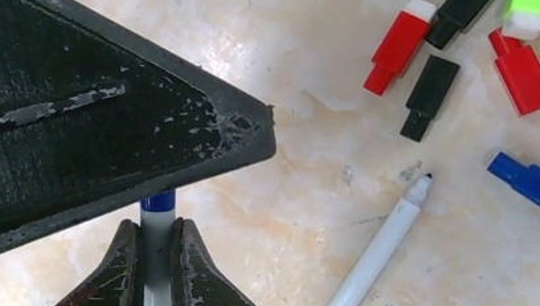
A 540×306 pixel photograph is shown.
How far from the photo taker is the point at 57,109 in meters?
0.110

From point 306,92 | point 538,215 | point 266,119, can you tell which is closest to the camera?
point 266,119

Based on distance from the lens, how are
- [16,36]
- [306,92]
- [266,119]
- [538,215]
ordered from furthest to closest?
[306,92] → [538,215] → [266,119] → [16,36]

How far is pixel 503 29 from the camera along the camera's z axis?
22.7cm

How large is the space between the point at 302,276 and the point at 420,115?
0.279 feet

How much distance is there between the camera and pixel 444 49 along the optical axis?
0.245 meters

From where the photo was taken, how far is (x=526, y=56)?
0.742 feet

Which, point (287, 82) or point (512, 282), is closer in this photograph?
point (512, 282)

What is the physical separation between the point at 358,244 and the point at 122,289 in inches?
6.79

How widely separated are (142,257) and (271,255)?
152mm

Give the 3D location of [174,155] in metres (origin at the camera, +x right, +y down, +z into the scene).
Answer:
(-0.021, 0.001, 0.121)

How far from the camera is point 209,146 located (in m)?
0.123

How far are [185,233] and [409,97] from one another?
0.488 feet

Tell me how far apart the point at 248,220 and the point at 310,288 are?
4.1 centimetres

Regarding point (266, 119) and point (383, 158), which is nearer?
point (266, 119)

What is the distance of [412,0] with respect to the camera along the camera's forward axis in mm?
241

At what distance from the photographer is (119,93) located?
0.375ft

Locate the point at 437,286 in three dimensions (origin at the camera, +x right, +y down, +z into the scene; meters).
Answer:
(0.066, 0.054, 0.243)

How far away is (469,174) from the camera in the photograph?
24.1cm

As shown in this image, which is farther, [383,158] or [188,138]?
[383,158]

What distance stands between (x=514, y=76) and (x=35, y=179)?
7.19 inches

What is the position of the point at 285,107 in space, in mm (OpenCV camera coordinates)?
(6, -20, 265)

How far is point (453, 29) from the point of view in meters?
0.237
